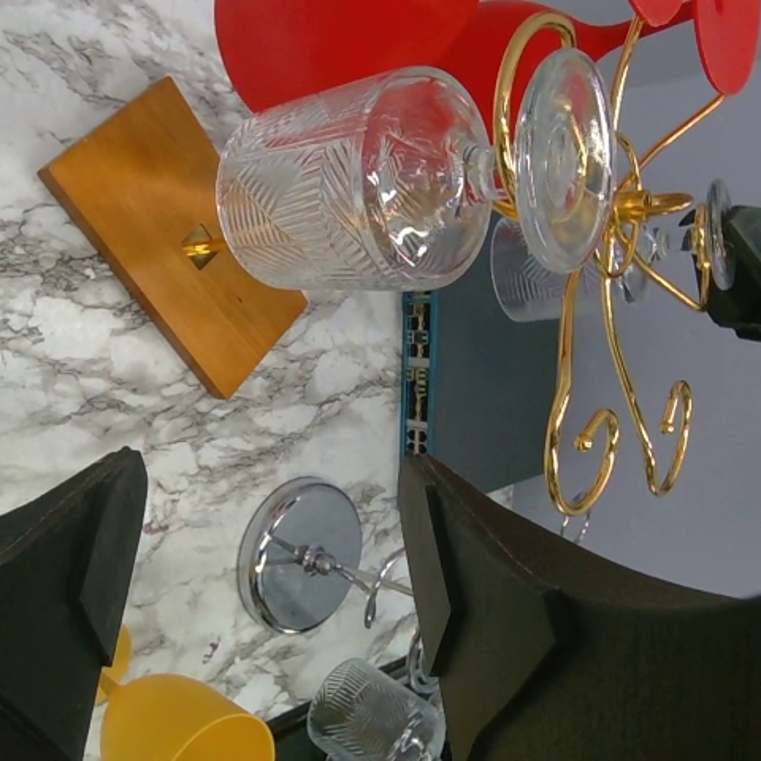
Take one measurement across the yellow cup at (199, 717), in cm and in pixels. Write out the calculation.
Actual span ≈ 8.8 cm
Edges: (105, 717), (256, 717)
Span in the image = 256 - 105 = 151 px
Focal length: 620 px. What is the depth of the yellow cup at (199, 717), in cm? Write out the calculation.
Depth = focal length × actual span / span in the image = 620 × 8.8 / 151 = 36.1 cm
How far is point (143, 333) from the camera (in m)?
0.47
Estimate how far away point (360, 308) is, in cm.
63.0
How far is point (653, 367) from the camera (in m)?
0.79
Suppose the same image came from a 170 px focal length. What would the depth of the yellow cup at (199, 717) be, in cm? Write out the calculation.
Depth = focal length × actual span / span in the image = 170 × 8.8 / 151 = 9.9 cm
